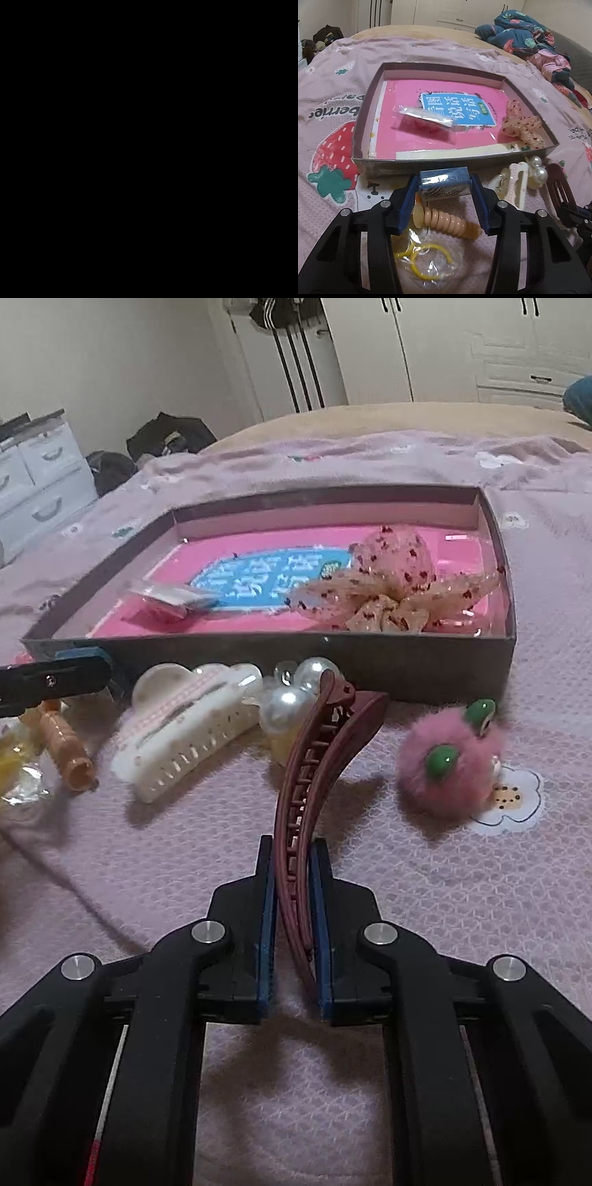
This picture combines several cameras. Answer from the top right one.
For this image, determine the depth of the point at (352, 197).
11.4 centimetres
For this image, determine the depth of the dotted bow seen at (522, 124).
20.2 centimetres
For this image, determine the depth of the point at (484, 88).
31.1 centimetres
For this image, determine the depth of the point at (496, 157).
14.3 centimetres
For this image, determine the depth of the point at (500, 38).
85.1 centimetres
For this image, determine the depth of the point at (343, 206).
10.4 centimetres
